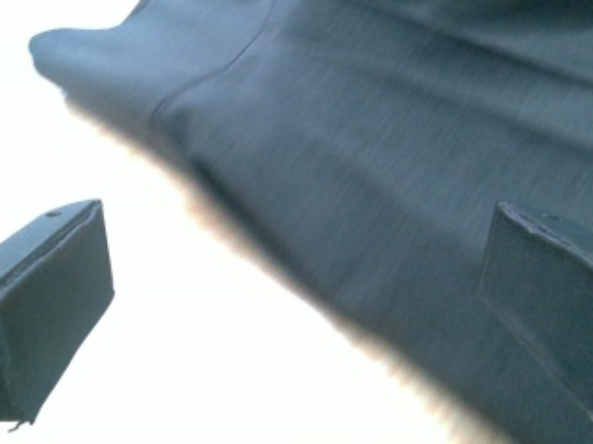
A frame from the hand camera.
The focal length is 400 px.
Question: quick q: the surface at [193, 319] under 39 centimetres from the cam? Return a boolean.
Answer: true

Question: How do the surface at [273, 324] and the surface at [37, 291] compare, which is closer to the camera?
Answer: the surface at [37, 291]

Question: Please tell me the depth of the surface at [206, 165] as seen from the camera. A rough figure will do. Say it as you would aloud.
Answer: twenty-four centimetres

